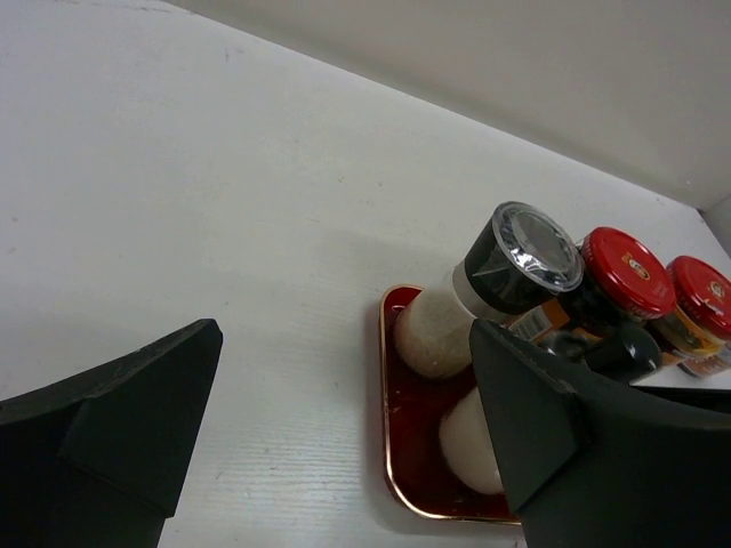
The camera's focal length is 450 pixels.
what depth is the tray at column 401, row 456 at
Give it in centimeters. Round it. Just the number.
29

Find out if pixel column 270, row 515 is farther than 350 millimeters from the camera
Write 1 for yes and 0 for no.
0

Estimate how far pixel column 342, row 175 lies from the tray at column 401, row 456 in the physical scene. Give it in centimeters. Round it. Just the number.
26

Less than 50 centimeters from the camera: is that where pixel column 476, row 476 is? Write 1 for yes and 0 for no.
1

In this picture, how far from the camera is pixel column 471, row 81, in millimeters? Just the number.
602

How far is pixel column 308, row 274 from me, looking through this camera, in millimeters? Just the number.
348

